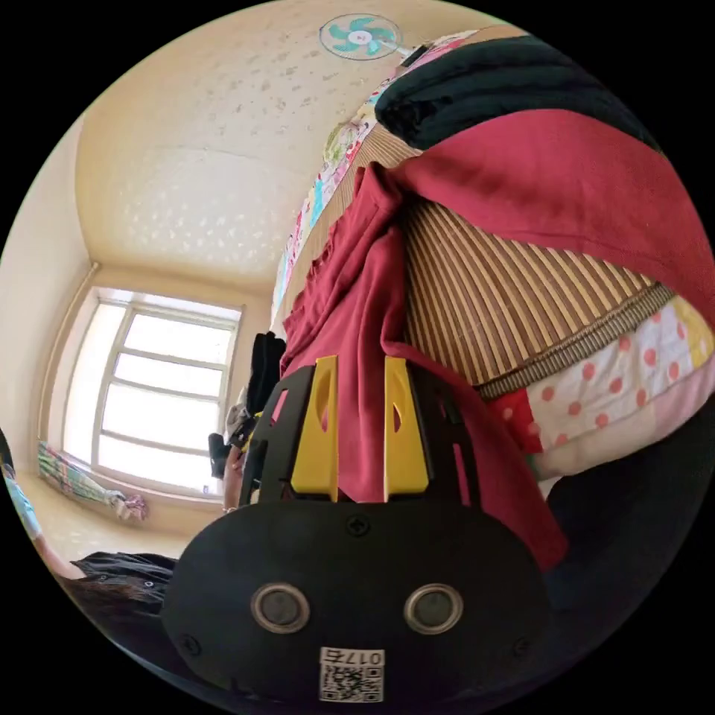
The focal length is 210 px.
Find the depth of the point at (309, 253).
79.4 cm
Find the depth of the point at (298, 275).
90.6 cm
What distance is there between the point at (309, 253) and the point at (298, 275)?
14.5 cm
